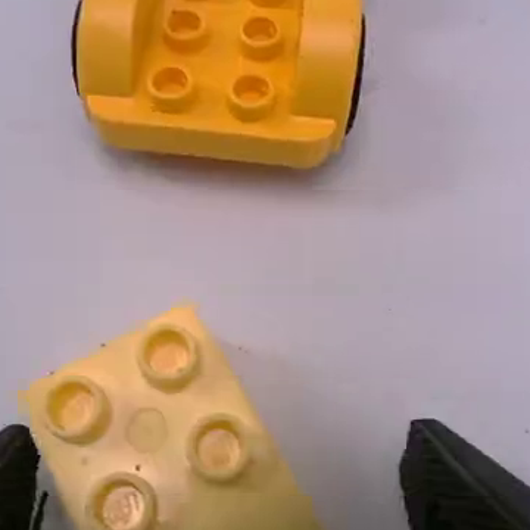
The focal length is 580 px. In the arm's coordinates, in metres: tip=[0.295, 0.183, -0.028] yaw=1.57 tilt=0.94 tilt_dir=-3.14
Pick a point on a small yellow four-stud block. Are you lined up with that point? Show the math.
Small yellow four-stud block: at (152, 433)
Spot straight below the gripper: (223, 455)
Offset right in the image ≈ -0.011 m
Offset up in the image ≈ 0.002 m
Image right, in the arm's axes = (cos(yaw), sin(yaw)) = (cos(1.57), sin(1.57)) = (0.001, 1.000)
Image up, in the arm's axes = (-sin(yaw), cos(yaw)) = (-1.000, 0.001)
Move = offset right * image right + offset up * image up = -0.011 * (0.001, 1.000) + 0.002 * (-1.000, 0.001) = (-0.002, -0.011) m
Goal = tip + move = (0.295, 0.183) + (-0.002, -0.011) = (0.293, 0.172) m
Distance to move = sqrt((-0.002)^2 + (-0.011)^2) = 0.011 m
Lined up (within 0.02 m)? 0.011 < 0.02, so yes
